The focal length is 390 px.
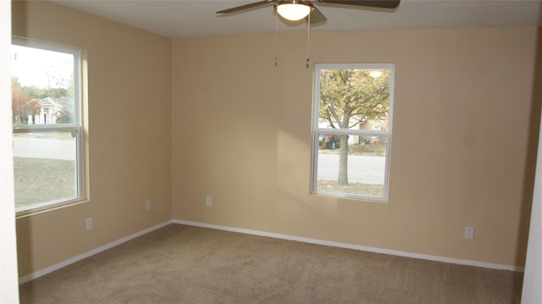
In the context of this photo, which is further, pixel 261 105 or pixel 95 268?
pixel 261 105

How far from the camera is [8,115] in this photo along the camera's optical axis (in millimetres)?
602

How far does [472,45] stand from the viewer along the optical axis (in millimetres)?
3762

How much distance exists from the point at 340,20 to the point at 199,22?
4.58ft

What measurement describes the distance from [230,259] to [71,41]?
2.52 metres

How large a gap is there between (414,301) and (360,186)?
1491 mm

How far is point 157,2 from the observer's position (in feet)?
10.5

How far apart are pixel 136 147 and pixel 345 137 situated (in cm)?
234

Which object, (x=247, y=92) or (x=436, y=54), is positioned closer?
(x=436, y=54)

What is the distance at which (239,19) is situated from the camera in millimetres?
3742

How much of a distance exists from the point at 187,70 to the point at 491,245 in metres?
3.87

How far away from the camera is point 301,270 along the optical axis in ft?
11.9

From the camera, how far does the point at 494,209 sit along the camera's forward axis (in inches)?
150

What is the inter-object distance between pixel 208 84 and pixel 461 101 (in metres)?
2.80

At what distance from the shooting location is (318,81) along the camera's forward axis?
438 cm

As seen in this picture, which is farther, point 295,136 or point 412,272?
point 295,136

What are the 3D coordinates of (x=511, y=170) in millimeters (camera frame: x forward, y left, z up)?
(3736, -2303, -179)

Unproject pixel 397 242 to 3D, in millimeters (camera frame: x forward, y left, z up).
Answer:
(4121, -1340, -959)

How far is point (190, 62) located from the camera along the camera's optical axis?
4781 mm

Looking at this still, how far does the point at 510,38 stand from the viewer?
366cm

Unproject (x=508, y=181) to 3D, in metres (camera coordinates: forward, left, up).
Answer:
(3.75, -2.29, -0.29)
